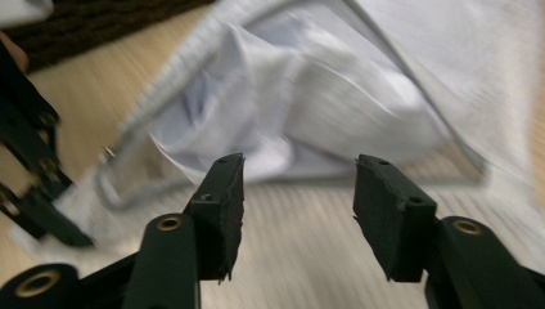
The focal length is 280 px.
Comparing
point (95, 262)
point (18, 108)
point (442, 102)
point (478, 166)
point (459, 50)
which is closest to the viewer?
point (18, 108)

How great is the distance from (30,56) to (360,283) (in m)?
0.296

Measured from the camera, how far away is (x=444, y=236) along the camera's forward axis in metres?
0.064

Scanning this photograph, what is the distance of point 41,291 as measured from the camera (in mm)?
52

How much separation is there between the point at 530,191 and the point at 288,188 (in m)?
0.149

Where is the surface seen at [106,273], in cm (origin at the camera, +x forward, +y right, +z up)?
(6.2, -3.7, -2.7)

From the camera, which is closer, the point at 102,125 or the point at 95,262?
the point at 95,262

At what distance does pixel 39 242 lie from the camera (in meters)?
0.151

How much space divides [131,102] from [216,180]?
171 mm

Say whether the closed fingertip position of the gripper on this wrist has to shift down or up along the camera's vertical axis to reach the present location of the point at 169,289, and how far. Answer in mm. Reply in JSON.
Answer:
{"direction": "down", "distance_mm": 18}

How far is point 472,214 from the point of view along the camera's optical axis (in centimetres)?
16.4

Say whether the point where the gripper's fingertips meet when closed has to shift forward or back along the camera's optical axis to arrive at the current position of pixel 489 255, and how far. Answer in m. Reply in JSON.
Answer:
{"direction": "back", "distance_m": 0.056}

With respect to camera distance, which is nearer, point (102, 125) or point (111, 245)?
point (111, 245)

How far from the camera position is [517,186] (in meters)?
0.173

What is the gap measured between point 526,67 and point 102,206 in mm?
326

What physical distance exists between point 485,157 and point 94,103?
0.284 metres

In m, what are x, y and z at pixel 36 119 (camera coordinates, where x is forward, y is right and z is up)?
(0.135, -0.114, 0.017)

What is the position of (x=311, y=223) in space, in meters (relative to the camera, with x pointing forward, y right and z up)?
(0.163, 0.023, -0.040)

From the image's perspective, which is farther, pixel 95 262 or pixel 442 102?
pixel 442 102

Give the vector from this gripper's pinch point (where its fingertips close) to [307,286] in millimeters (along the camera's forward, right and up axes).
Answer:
(34, 10, -63)

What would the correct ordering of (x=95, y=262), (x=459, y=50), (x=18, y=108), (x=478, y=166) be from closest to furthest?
(x=18, y=108), (x=95, y=262), (x=478, y=166), (x=459, y=50)

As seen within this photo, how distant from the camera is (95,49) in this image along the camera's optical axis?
0.249 m

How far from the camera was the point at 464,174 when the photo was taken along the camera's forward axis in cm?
17.8

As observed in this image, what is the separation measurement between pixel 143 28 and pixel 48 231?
19.9 centimetres

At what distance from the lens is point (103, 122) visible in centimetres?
20.6

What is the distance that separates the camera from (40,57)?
0.231 m

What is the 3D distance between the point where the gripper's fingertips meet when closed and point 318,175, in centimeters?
6.7
